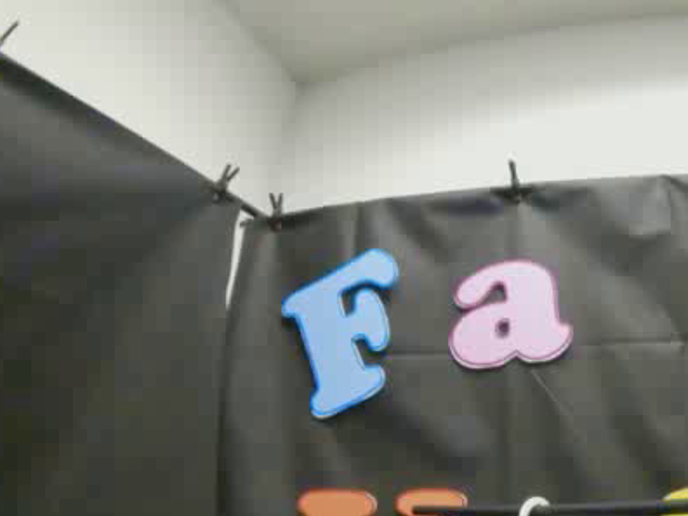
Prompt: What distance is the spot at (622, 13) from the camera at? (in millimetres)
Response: Looks like 2149 millimetres.

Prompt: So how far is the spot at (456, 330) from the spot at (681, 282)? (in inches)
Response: Close to 16.8 inches.

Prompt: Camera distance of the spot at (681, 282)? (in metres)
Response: It's about 0.853 metres away.

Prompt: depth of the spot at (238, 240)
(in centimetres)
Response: The spot at (238, 240) sits about 136.2 centimetres away.

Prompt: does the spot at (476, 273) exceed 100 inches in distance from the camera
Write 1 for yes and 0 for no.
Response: 0

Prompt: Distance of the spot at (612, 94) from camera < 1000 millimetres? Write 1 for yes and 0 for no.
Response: 0

